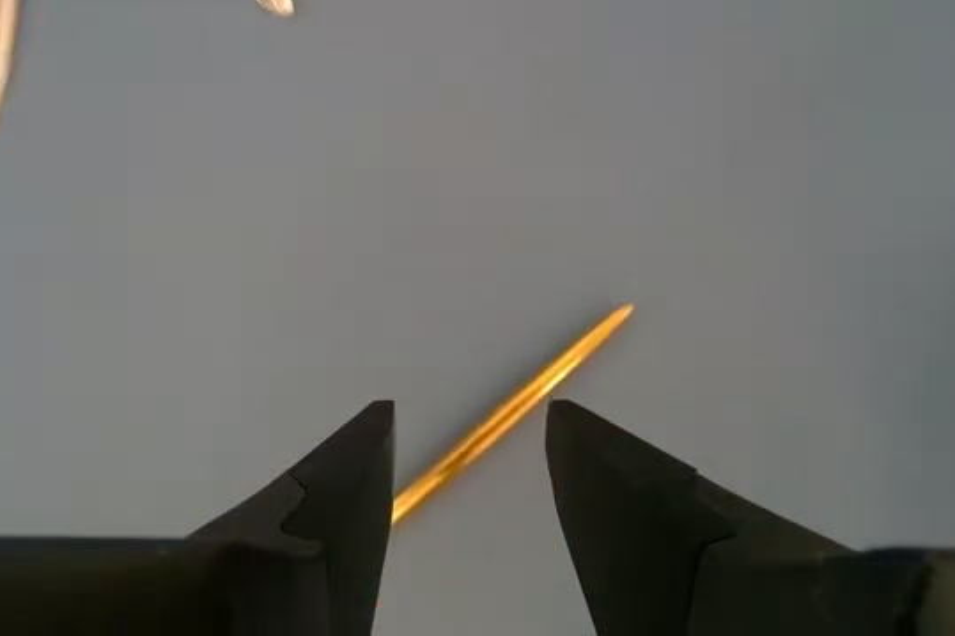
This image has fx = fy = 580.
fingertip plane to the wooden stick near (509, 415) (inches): 3
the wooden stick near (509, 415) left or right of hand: right
